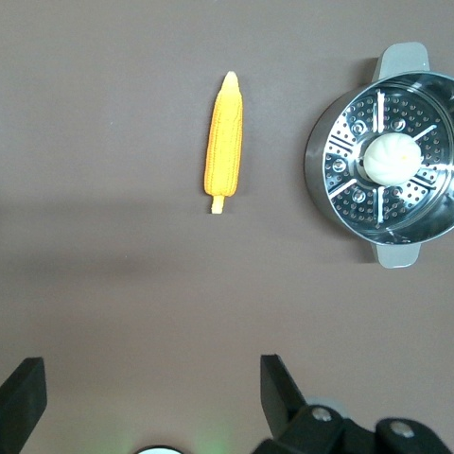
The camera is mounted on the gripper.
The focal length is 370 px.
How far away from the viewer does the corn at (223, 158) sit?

53.0 centimetres

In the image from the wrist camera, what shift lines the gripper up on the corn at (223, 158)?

right by 8.0 centimetres, up by 11.8 centimetres

